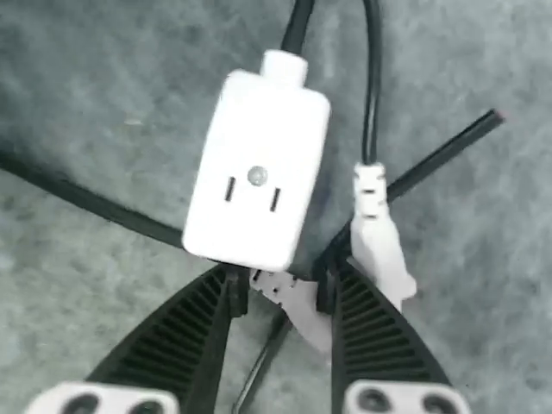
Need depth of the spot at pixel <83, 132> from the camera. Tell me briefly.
It's about 10.9 cm away.
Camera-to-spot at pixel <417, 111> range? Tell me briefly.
Close to 11.8 cm.
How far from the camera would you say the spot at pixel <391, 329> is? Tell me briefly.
Looks like 9.1 cm.
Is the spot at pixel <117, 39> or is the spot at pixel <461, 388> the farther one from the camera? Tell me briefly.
The more distant is the spot at pixel <461, 388>.
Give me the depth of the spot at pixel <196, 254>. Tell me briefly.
Approximately 10.0 cm.
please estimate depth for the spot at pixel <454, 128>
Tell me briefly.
The camera is 12.1 cm from the spot at pixel <454, 128>.
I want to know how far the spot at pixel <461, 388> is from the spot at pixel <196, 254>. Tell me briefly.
It's about 11.1 cm.
